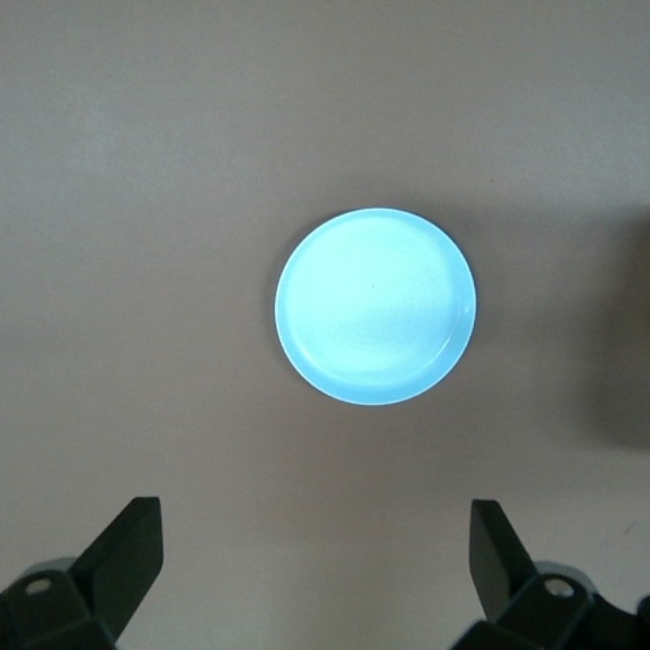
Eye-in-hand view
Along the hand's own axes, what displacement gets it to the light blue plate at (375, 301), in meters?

right 0.036m; up 0.061m; forward 0.337m

